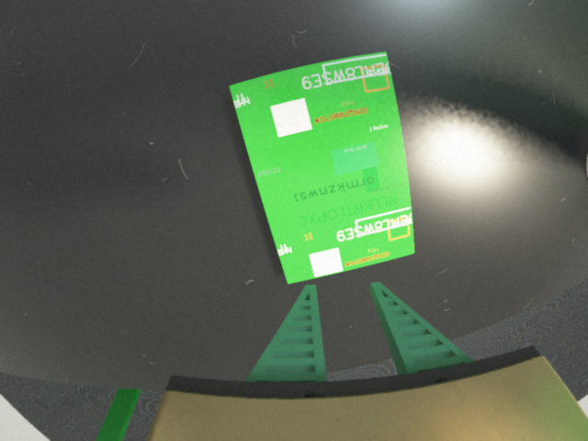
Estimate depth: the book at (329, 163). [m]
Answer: It's 0.226 m away.
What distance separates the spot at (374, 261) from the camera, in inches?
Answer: Its depth is about 10.3 in.
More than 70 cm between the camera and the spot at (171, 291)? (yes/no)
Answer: no
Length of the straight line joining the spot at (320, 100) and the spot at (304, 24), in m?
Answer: Best guess: 0.065 m.
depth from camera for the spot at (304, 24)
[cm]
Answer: Depth: 19.5 cm.
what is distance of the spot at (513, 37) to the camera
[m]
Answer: It's 0.190 m away.
